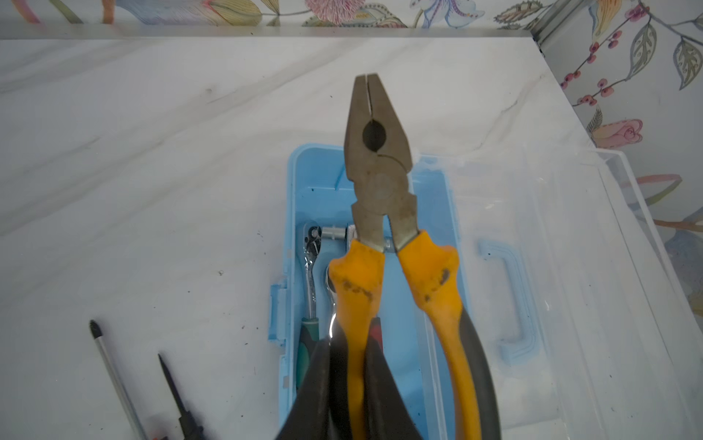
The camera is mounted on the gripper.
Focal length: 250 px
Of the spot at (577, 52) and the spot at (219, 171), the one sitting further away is the spot at (577, 52).
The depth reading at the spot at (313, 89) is 13.0 in.
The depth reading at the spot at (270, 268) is 9.8 in.
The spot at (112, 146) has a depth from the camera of 9.9 in.
